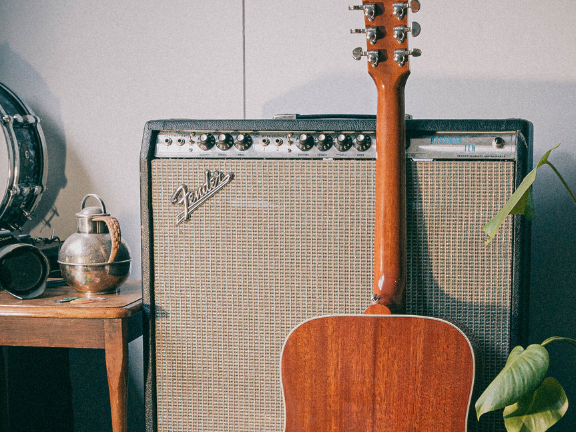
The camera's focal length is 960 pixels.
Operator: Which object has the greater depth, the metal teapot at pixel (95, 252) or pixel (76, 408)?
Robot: pixel (76, 408)
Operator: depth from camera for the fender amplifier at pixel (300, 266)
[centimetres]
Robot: 165.1 cm
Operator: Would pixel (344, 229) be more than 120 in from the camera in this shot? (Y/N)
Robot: N
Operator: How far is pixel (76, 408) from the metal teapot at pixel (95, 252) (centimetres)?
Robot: 61.0 cm
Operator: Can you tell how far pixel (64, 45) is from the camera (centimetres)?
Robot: 208.1 cm
